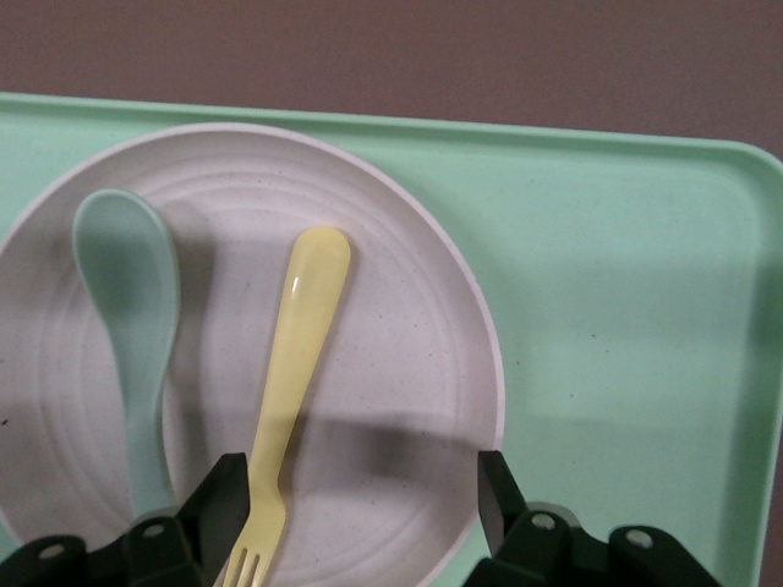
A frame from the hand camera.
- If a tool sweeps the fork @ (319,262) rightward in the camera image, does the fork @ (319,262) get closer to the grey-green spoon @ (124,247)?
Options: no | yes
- no
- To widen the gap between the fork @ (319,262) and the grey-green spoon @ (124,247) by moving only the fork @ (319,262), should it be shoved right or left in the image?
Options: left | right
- right
